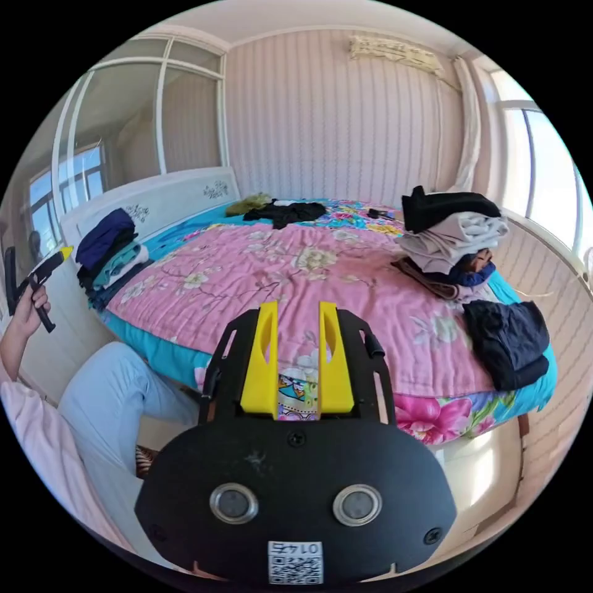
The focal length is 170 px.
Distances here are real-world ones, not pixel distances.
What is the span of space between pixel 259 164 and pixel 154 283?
191.0cm

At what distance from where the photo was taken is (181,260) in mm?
664

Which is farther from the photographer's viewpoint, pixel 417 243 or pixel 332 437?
pixel 417 243

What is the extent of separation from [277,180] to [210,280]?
71.93 inches

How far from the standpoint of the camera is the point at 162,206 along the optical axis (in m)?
1.029

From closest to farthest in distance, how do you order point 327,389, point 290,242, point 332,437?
1. point 332,437
2. point 327,389
3. point 290,242

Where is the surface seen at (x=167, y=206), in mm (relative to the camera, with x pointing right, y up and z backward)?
(-1065, 779, -1067)

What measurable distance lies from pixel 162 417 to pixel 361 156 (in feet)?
8.010

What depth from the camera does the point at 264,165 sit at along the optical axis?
1652mm

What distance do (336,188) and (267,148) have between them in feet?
3.060

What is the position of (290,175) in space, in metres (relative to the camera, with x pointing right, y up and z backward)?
(-0.075, 1.447, -1.686)

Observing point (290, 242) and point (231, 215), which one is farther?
point (231, 215)

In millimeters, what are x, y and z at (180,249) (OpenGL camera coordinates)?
(-633, 280, -797)

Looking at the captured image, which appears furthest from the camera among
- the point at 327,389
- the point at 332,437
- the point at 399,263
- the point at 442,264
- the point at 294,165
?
the point at 294,165

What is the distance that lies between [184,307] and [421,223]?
2.346ft

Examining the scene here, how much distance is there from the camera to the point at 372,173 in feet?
4.782

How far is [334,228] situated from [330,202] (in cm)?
87.2

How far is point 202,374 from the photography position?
1.056 feet

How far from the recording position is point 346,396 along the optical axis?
6.1 centimetres

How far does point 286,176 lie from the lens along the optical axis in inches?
66.98

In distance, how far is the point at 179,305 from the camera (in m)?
0.444

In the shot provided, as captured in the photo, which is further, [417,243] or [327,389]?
[417,243]

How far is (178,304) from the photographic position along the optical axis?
1.469 feet
